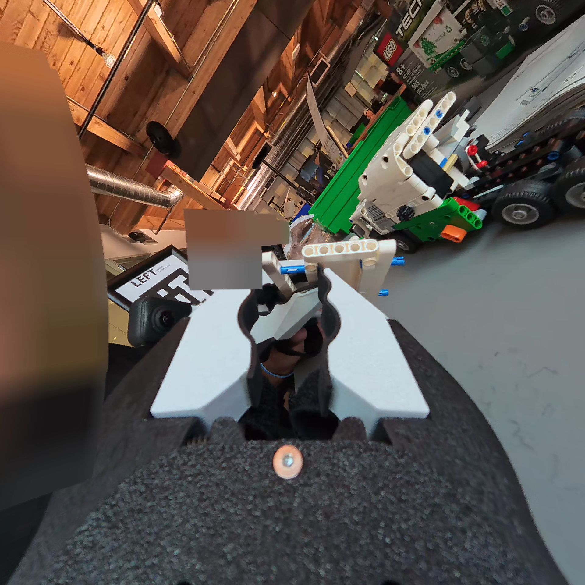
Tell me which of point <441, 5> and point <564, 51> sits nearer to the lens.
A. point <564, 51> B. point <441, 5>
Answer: A.
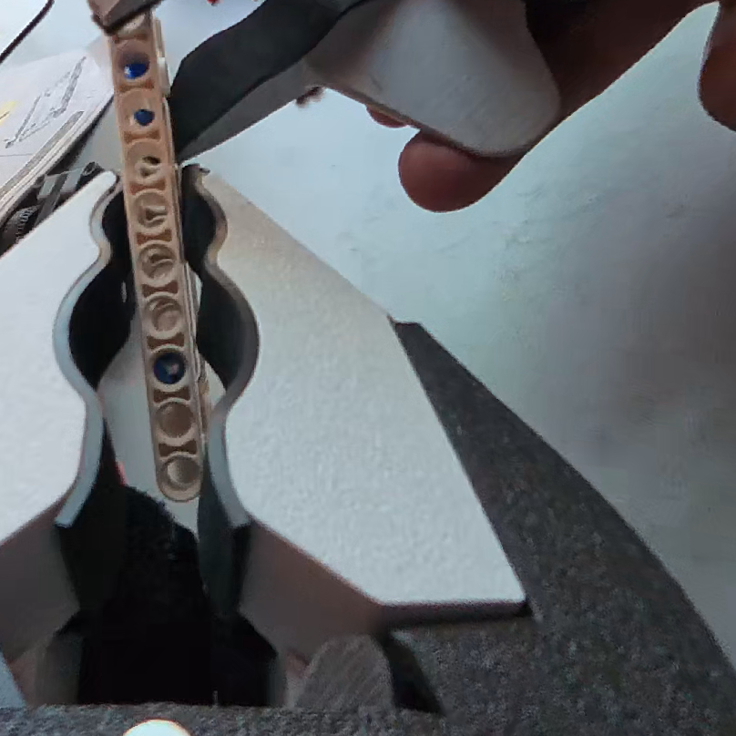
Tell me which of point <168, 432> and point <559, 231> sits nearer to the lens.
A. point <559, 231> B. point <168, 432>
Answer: B.
